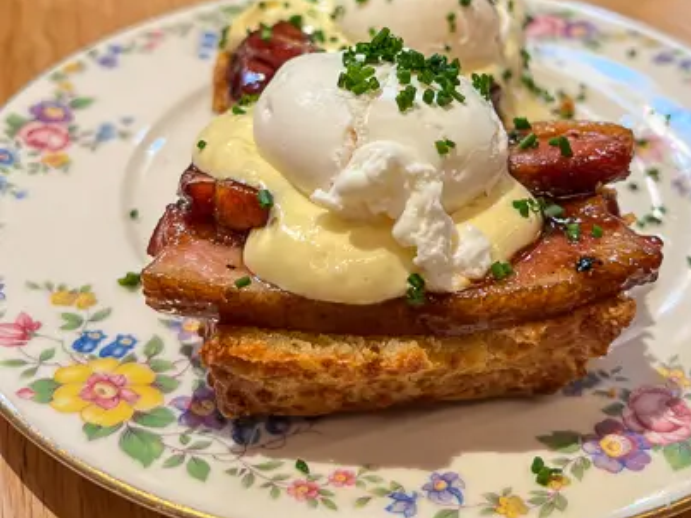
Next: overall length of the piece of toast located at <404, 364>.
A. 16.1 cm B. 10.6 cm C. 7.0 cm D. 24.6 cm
B.
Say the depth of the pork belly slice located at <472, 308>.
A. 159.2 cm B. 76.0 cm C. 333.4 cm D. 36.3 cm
D.
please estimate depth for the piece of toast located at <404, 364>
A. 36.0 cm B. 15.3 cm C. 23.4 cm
A.
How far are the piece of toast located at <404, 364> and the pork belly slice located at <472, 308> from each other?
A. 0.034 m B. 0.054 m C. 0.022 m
C.
